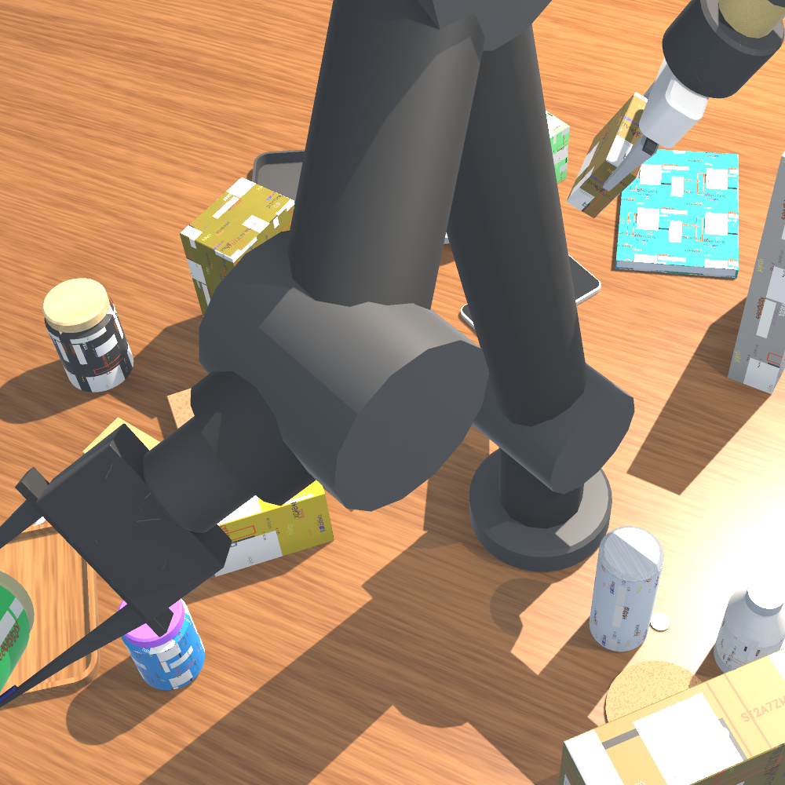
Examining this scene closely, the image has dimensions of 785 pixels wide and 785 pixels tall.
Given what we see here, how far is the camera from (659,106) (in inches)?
35.03

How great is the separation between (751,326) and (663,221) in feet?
0.816

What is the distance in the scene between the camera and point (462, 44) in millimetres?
571

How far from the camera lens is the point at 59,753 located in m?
1.033

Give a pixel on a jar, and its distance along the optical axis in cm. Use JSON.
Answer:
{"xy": [87, 334], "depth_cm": 121.6}

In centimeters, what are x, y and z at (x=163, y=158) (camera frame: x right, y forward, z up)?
(-29.8, 153.2, 30.5)

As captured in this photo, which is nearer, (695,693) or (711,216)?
(695,693)

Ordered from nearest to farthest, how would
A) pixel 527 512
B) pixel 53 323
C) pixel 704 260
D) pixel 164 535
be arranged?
pixel 164 535 < pixel 527 512 < pixel 53 323 < pixel 704 260

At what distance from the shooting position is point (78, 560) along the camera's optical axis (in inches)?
45.37

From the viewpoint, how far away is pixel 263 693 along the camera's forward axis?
3.463ft

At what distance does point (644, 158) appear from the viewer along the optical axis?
93.3cm

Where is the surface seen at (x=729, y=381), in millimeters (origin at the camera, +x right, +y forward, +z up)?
(355, 1241, 11)

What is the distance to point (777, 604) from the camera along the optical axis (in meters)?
0.953

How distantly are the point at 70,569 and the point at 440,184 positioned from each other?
715 mm

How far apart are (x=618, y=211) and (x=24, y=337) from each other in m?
0.712

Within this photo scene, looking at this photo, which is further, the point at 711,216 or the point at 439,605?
the point at 711,216

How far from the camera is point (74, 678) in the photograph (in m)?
1.062

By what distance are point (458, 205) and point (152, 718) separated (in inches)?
22.51
